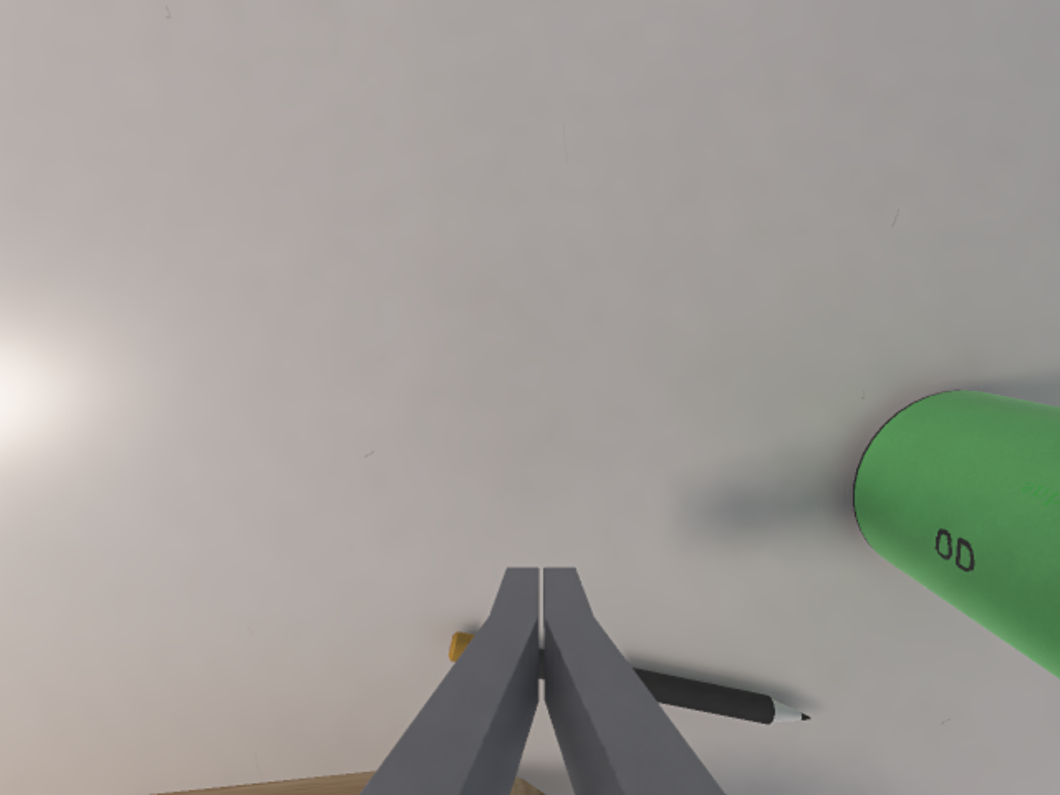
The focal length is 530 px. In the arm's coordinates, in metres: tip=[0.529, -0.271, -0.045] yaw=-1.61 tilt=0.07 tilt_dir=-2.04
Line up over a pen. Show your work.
Pen: at (688, 693)
Going straight down, the gripper lands at: (532, 530)
Error right in the picture ~ 0.043 m
Error up in the picture ~ -0.047 m
Picture right, in the arm's axes = (cos(yaw), sin(yaw)) = (cos(-1.61), sin(-1.61)) = (-0.039, -0.999)
Picture up, in the arm's axes = (-sin(yaw), cos(yaw)) = (0.999, -0.039)
Move = error right * picture right + error up * picture up = 0.043 * (-0.039, -0.999) + (-0.047) * (0.999, -0.039) = (-0.049, -0.041) m
Goal = tip + move = (0.529, -0.271) + (-0.049, -0.041) = (0.480, -0.312) m
Distance to move = sqrt((-0.049)**2 + (-0.041)**2) = 0.064 m
Lined up to begin with (within 0.02 m)? 0.064 >= 0.02, so no
